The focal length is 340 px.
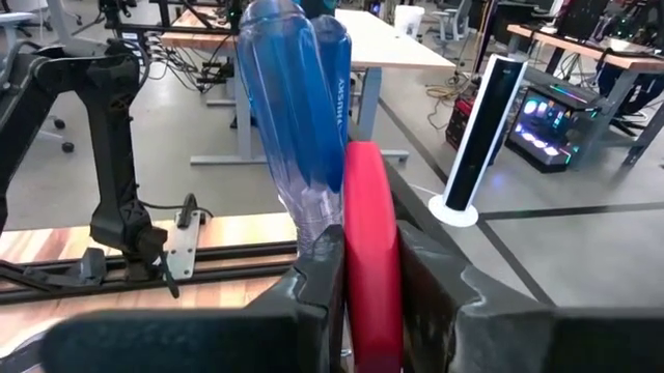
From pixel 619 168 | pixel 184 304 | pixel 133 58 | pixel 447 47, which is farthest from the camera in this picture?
pixel 447 47

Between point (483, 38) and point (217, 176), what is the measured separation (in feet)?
9.667

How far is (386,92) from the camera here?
139.22 inches

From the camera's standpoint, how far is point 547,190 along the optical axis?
2259 mm

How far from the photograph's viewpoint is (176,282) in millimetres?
610

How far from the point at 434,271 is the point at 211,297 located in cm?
61.2

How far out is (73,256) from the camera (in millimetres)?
640

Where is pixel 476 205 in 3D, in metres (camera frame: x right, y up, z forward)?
(0.904, -0.138, 2.057)

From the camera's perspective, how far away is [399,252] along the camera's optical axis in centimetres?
9.1

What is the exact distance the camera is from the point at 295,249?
69.7 cm

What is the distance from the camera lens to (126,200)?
0.512m

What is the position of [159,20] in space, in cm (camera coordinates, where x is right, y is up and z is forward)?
(-93.5, 89.5, 182.1)

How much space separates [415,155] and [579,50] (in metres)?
1.350

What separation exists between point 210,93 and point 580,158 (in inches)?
122.17

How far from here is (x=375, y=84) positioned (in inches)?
79.50

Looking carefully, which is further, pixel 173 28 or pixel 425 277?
pixel 173 28
